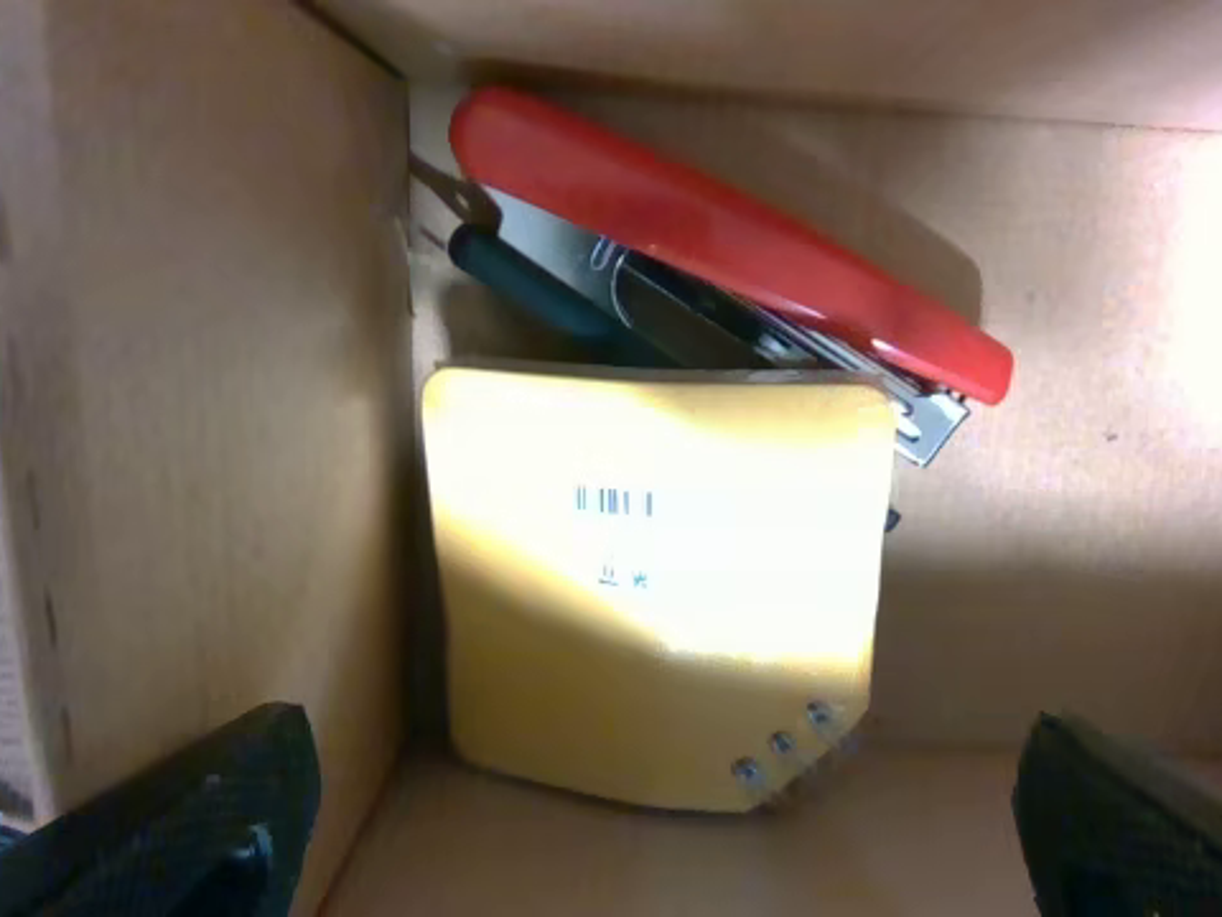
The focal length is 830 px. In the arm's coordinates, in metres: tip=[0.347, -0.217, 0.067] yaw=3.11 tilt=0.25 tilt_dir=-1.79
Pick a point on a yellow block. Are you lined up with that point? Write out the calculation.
Yellow block: at (663, 508)
Going straight down, the gripper lands at: (641, 593)
Error right in the image ≈ 0.003 m
Error up in the image ≈ 0.016 m
Image right, in the arm's axes = (cos(yaw), sin(yaw)) = (cos(3.11), sin(3.11)) = (-1.000, 0.032)
Image up, in the arm's axes = (-sin(yaw), cos(yaw)) = (-0.032, -1.000)
Move = error right × image right + error up × image up = 0.003 × (-1.000, 0.032) + 0.016 × (-0.032, -1.000) = (-0.004, -0.016) m
Goal = tip + move = (0.347, -0.217) + (-0.004, -0.016) = (0.343, -0.233) m
Distance to move = √((-0.004)² + (-0.016)²) = 0.016 m
Lined up (within 0.02 m)? 0.016 < 0.02, so yes
